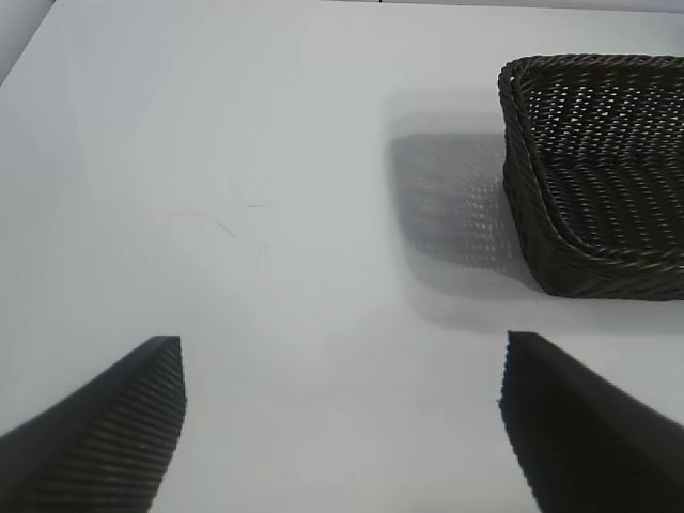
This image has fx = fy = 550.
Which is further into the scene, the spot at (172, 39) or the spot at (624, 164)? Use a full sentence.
Of the spot at (172, 39) and the spot at (624, 164), the one sitting further away is the spot at (172, 39).
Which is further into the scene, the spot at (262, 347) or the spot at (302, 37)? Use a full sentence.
Of the spot at (262, 347) and the spot at (302, 37), the one sitting further away is the spot at (302, 37).
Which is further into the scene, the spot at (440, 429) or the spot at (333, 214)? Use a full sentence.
Of the spot at (440, 429) and the spot at (333, 214), the one sitting further away is the spot at (333, 214).
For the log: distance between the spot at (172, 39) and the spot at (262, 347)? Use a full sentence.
The spot at (172, 39) and the spot at (262, 347) are 14.9 inches apart.
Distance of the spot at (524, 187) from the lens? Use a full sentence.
The camera sees the spot at (524, 187) at a depth of 14.7 inches.
